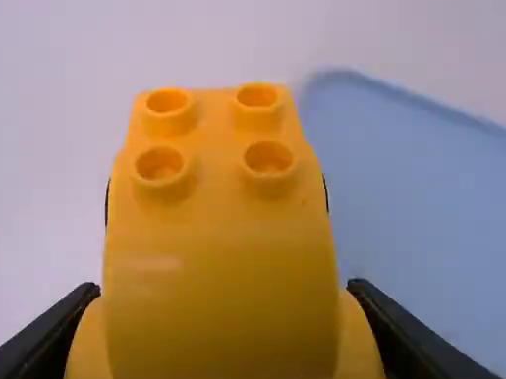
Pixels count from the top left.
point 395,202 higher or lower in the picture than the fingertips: higher
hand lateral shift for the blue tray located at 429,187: right 5.5 inches
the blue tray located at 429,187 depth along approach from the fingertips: 6.2 inches
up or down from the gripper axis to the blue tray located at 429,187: down
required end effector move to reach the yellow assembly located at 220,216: left 0.0 inches / up 1.4 inches / back 0.6 inches
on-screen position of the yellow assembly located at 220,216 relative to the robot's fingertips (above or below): above
